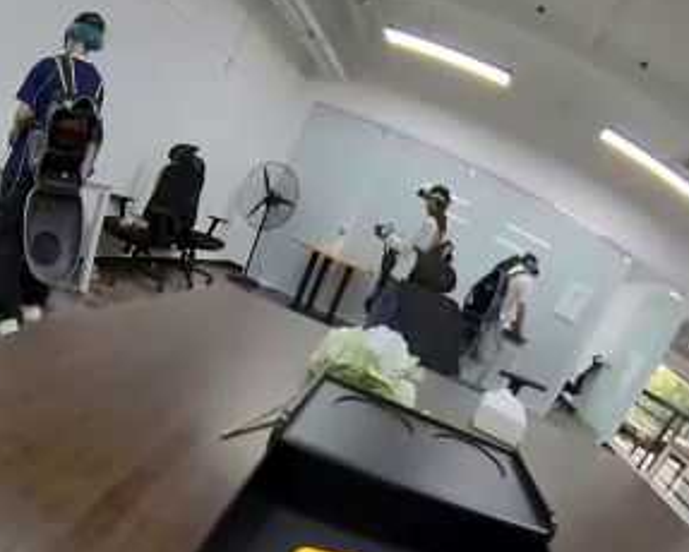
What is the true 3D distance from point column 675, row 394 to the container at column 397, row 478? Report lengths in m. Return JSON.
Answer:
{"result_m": 5.58}
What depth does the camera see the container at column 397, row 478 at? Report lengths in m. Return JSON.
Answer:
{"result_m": 0.23}
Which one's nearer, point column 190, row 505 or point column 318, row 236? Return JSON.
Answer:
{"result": "point column 190, row 505"}
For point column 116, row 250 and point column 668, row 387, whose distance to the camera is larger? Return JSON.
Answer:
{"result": "point column 668, row 387"}
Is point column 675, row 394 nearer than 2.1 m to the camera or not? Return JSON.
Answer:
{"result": false}
